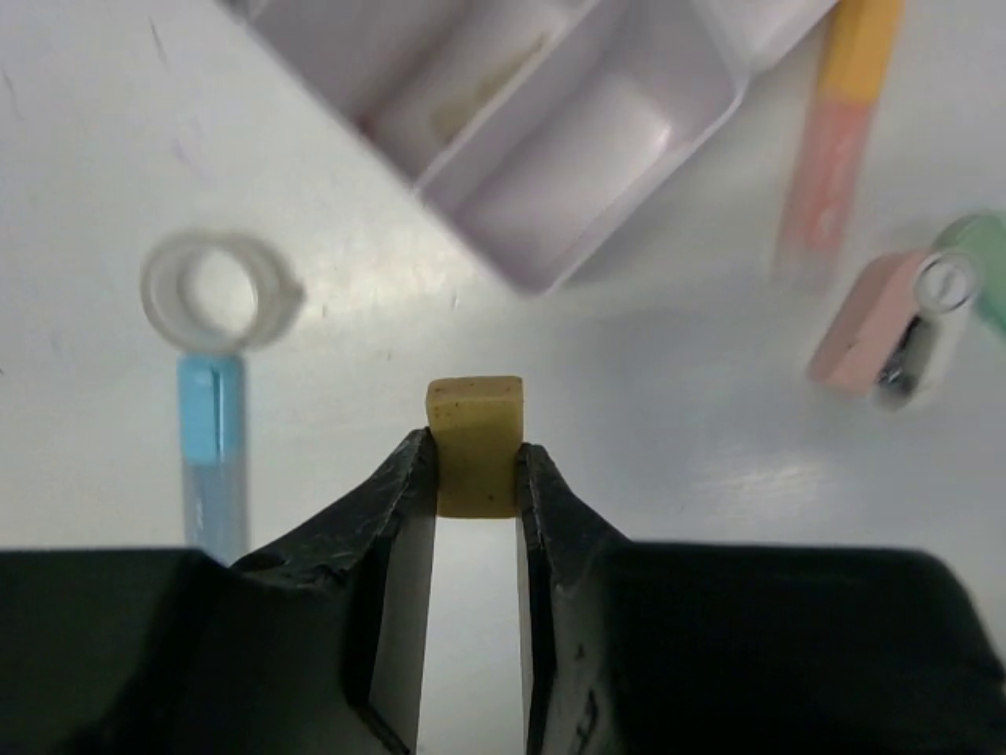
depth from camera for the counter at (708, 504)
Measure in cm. about 27.7 cm
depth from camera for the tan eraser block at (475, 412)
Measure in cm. about 14.3 cm
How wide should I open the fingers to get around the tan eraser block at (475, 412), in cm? about 1.9 cm
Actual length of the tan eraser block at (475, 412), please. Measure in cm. about 3.4 cm
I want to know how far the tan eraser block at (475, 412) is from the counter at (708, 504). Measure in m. about 0.173 m
